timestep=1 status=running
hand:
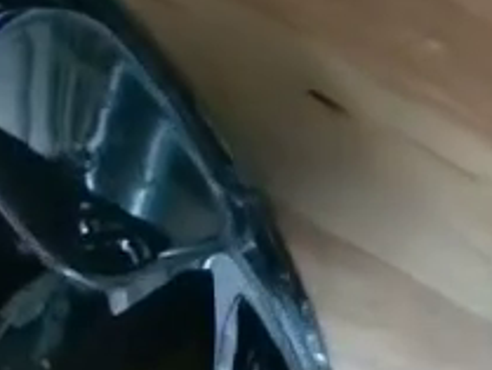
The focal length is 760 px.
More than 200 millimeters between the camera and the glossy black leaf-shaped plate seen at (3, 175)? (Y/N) N
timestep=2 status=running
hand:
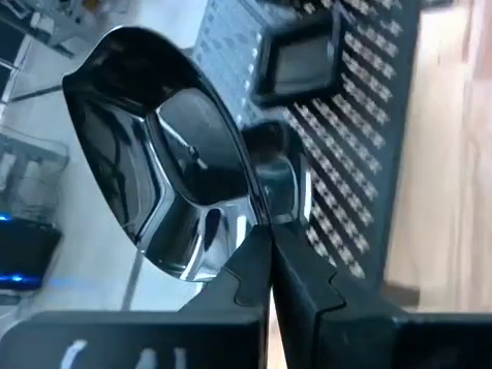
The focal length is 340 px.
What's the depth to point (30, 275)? 2249 millimeters
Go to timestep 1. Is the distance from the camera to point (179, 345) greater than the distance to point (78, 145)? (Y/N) N
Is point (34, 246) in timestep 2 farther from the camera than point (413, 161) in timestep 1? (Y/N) Y
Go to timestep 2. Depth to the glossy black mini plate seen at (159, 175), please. 147 millimeters
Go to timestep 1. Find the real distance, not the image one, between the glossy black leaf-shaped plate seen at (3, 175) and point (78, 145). 13 millimeters
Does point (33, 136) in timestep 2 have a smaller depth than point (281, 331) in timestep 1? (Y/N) N
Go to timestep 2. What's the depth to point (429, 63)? 339 millimeters
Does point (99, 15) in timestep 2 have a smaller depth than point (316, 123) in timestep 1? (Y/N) N
